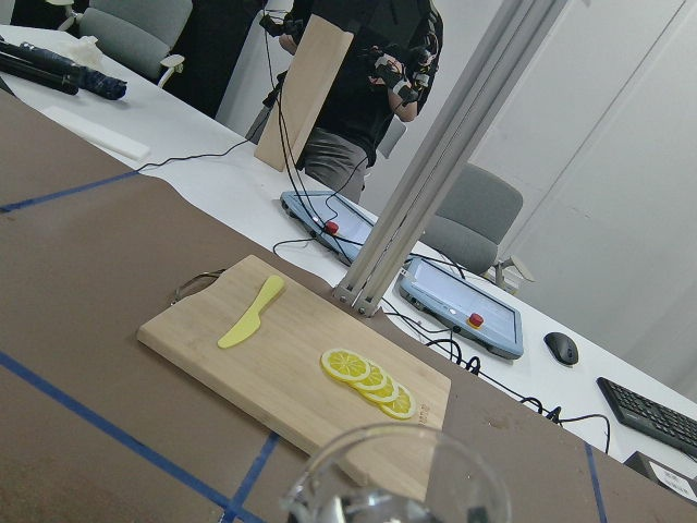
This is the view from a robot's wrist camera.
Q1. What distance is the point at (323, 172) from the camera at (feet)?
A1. About 5.1 ft.

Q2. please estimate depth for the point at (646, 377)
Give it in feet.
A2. About 4.5 ft.

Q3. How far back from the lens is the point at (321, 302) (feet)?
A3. About 2.3 ft.

